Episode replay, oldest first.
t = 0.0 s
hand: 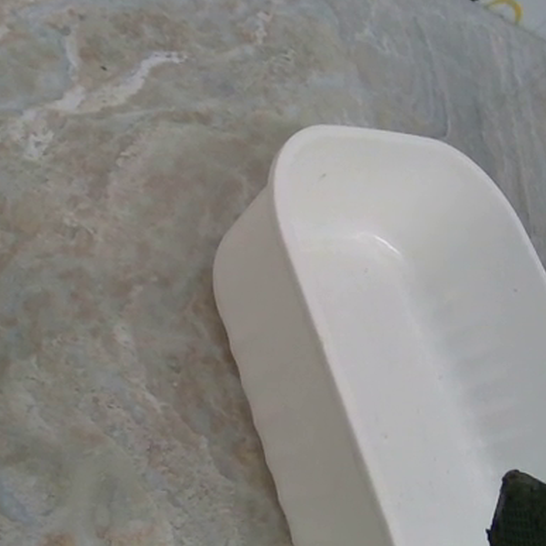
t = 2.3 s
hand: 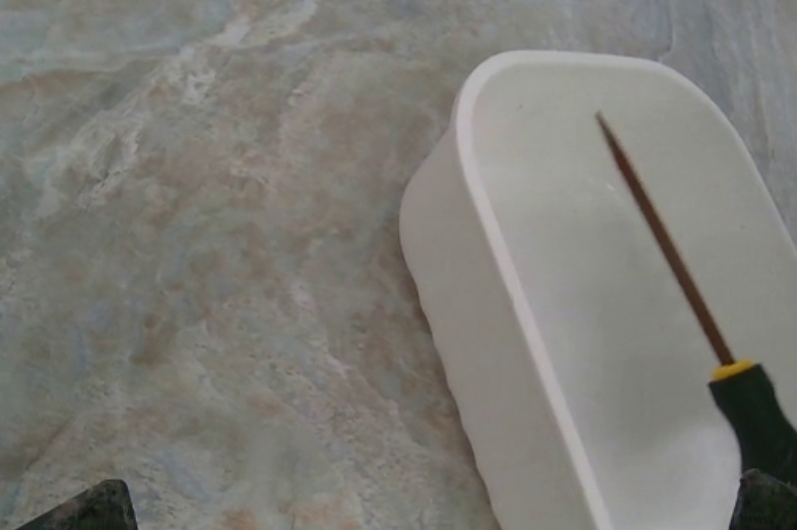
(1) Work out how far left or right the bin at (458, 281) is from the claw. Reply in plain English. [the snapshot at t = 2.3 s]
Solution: The left/right displacement of the bin at (458, 281) relative to the tool tip is 0.4 inches to the right.
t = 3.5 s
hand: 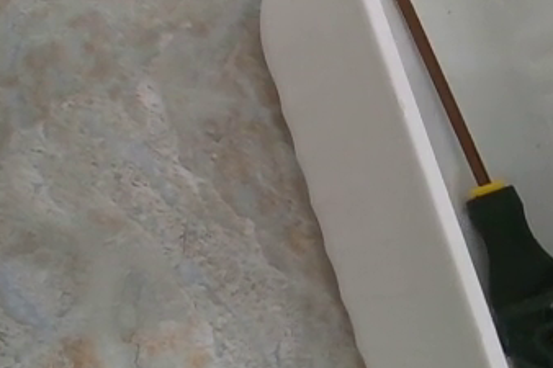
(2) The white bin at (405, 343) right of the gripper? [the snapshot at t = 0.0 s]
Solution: yep
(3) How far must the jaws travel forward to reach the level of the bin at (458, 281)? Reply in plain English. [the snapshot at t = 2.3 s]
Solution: The approach depth from the fingertips to the bin at (458, 281) is about 4.4 inches.
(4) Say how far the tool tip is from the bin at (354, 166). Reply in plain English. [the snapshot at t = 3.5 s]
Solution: The distance separating the bin at (354, 166) from the fingertips is 3.7 inches.
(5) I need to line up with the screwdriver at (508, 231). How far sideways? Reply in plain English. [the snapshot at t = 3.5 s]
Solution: Compared with the fingertips, the screwdriver at (508, 231) sits off to the side by 3.8 inches to the right.
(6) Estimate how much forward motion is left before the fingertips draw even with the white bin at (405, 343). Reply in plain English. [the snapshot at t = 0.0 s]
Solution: Along where the gripper points, the separation between its tips and the white bin at (405, 343) is 7.3 inches.
